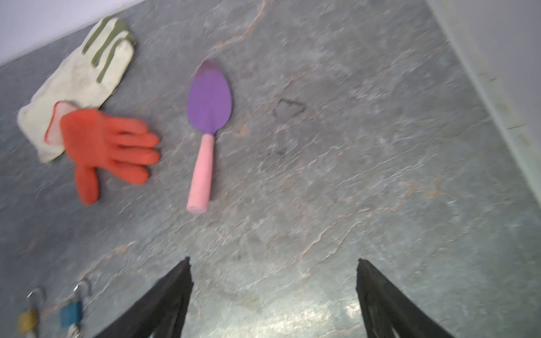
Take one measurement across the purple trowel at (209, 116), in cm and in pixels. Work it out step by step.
True span: about 19.7 cm
Edge pixels: (209, 61), (209, 200)
Apparent span = 200 - 61 = 139 px
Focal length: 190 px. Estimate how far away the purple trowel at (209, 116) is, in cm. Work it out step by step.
Distance = focal length * true span / apparent span = 190 * 19.7 / 139 = 26.9 cm
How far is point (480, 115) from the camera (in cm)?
23.7
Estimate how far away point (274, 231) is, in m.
0.25
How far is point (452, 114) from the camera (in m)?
0.24
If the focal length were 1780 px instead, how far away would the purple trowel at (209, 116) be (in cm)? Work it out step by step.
Distance = focal length * true span / apparent span = 1780 * 19.7 / 139 = 252.3 cm
